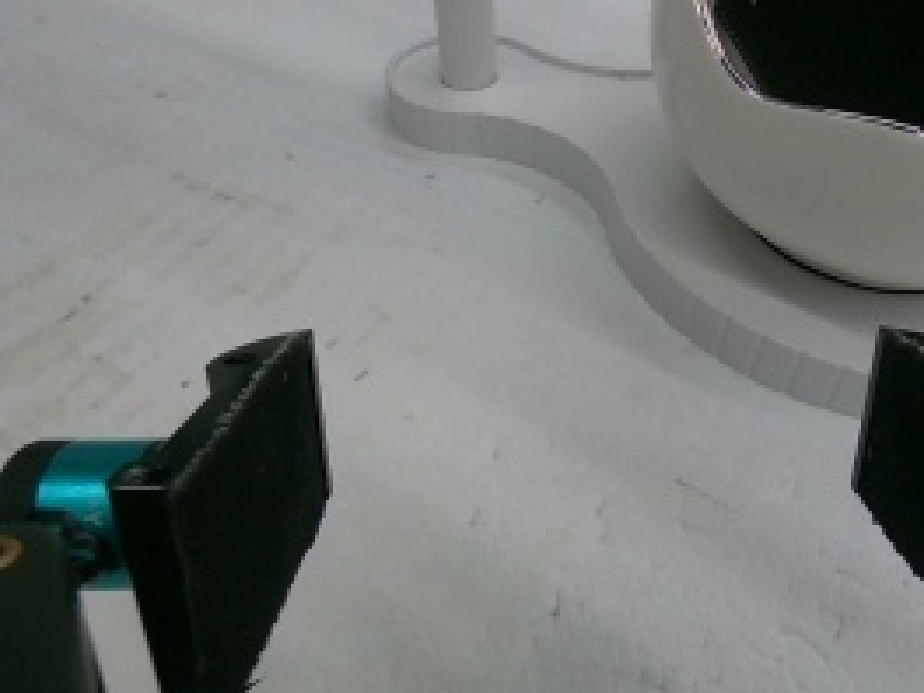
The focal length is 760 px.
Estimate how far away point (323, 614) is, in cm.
15.5
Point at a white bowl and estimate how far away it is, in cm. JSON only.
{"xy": [911, 211], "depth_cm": 14.9}
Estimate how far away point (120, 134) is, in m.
0.265
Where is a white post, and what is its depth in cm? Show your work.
Location: (463, 61)
Endpoints: (439, 45), (495, 45)
Size in the image = 495 − 439 = 56 px
Real size ≈ 1.9 cm
Distance = focal length × real size / size in the image = 760 × 1.9 / 56 = 25.8 cm
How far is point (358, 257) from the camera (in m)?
0.224
